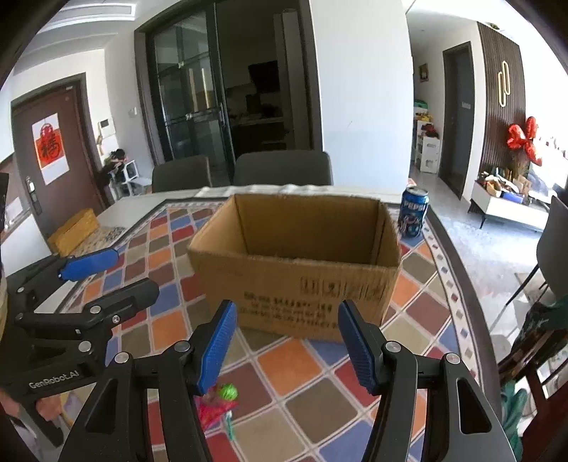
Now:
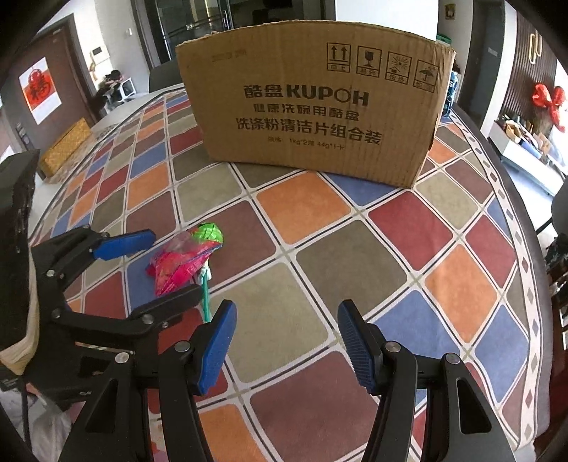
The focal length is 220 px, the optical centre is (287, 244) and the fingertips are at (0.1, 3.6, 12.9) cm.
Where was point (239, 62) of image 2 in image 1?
[238, 278]
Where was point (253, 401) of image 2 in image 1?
out of view
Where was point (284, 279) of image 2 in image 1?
[277, 418]
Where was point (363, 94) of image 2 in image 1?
[328, 305]
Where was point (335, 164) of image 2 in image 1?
[312, 335]
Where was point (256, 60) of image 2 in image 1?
[250, 280]
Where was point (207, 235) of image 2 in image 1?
[227, 394]
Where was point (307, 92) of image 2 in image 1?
[288, 303]
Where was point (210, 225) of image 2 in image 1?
[229, 386]
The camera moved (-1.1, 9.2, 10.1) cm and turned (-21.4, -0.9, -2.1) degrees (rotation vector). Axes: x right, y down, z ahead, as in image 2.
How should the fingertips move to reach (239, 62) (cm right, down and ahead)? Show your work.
Same point in image 1: (238, 278)
Lens distortion: too large to triangulate
Depth by eye ≈ 12.6 cm
Right of the camera ≈ -3.8 cm
Down from the camera ≈ -14.5 cm
From the fingertips = (right, down, depth) − fingertips = (-3.8, -14.5, 12.6) − (0.1, 3.6, 12.9) = (-3.9, -18.1, -0.3) cm
If I closed now, would that point be between the fingertips? no
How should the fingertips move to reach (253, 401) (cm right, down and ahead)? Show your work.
Same point in image 1: out of view, so can't triangulate
Depth by eye ≈ 11.1 cm
Right of the camera ≈ -2.1 cm
Down from the camera ≈ 9.9 cm
From the fingertips = (right, down, depth) − fingertips = (-2.1, 9.9, 11.1) − (0.1, 3.6, 12.9) = (-2.2, 6.3, -1.8) cm
If I closed now, would that point be between the fingertips? no
